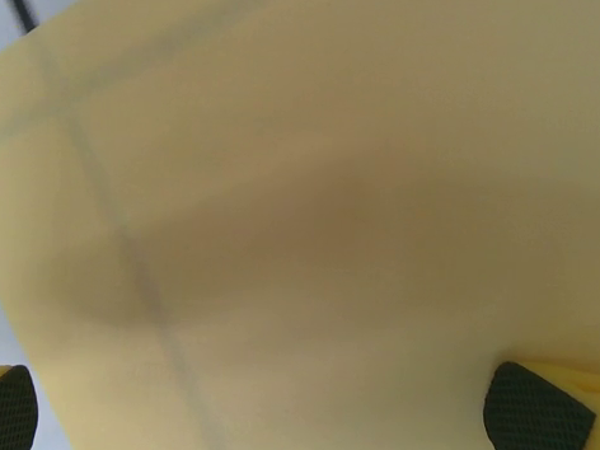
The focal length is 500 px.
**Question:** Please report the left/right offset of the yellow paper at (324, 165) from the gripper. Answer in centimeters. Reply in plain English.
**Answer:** For the yellow paper: 1.1 centimetres to the right.

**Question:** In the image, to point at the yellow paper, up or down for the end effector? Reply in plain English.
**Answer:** Up, toward the yellow paper.

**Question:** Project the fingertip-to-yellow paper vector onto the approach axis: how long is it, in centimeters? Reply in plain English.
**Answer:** 1.6 centimetres along the approach axis.

